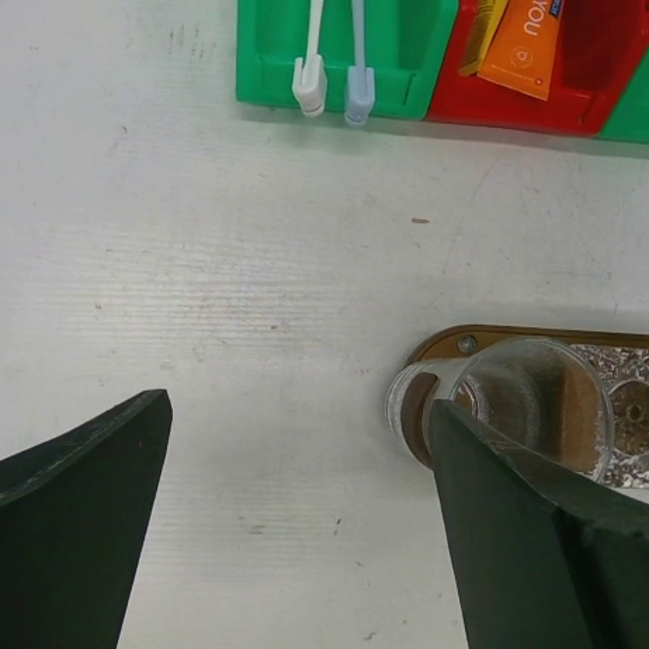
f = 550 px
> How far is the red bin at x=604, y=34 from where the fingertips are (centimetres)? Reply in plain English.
The red bin lies roughly 34.7 cm from the fingertips.
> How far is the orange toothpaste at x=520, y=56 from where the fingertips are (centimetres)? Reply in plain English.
The orange toothpaste at x=520, y=56 lies roughly 30.6 cm from the fingertips.
